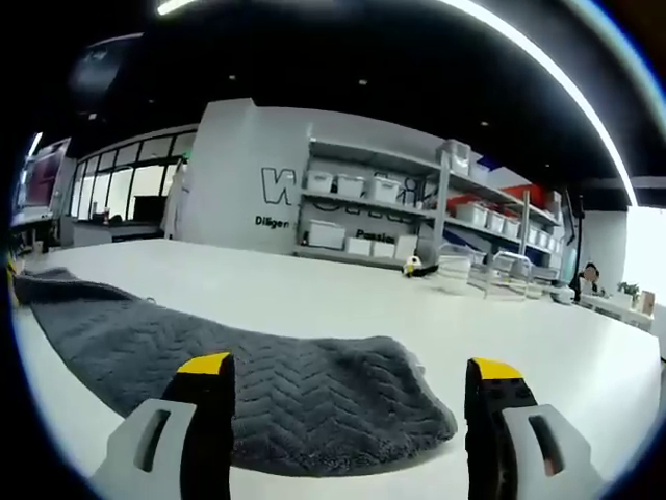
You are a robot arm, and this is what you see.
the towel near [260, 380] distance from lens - 15.7 cm
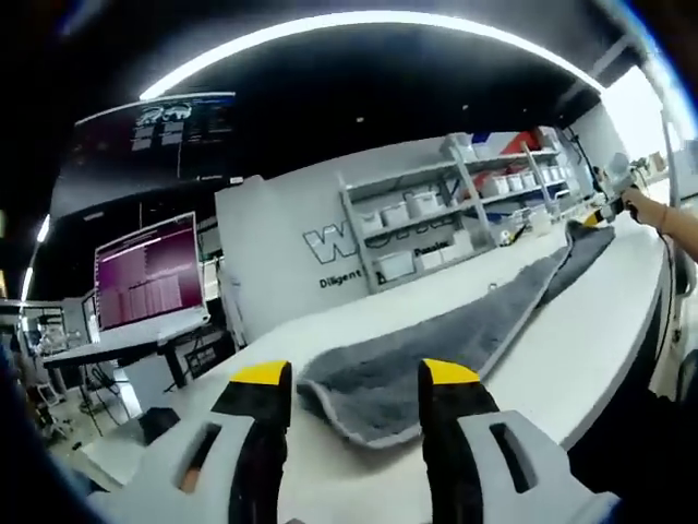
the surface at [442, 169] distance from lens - 262.5 cm
